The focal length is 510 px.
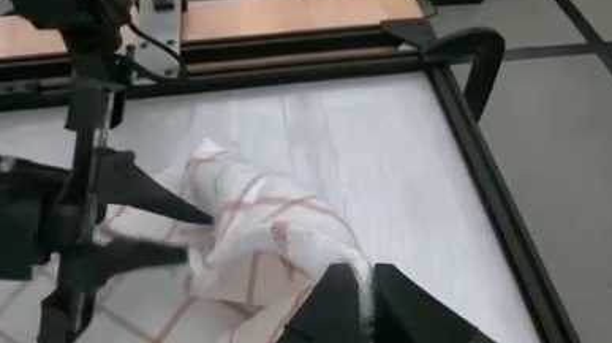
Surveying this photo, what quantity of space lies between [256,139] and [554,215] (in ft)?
4.335

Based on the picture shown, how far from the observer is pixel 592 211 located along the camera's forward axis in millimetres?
1562

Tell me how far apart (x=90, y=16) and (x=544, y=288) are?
45.8 centimetres

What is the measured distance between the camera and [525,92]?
192.5 centimetres

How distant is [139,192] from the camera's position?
33.1 cm

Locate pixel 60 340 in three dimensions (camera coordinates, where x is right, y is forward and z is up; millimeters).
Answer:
(-159, 328, -110)

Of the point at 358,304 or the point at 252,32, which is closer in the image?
the point at 358,304

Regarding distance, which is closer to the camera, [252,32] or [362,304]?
[362,304]

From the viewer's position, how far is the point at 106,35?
512 millimetres

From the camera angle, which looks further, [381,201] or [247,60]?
[247,60]

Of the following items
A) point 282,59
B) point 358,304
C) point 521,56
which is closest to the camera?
point 358,304

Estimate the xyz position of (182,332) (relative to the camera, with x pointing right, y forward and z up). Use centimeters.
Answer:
(-9.5, 39.1, -12.5)

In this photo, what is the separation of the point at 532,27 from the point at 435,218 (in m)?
2.027

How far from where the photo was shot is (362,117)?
547 millimetres

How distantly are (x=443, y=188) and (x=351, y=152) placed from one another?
3.79 inches

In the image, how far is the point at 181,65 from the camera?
22.43 inches

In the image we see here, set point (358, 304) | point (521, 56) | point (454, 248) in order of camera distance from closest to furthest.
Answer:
point (358, 304), point (454, 248), point (521, 56)

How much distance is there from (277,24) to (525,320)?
1.463ft

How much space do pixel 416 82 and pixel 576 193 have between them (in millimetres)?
1272

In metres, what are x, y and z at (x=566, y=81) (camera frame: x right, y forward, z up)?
(1.002, 1.965, 0.345)

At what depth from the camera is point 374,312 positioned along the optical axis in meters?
0.091

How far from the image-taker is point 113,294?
0.413m

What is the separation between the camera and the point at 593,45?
2115 millimetres
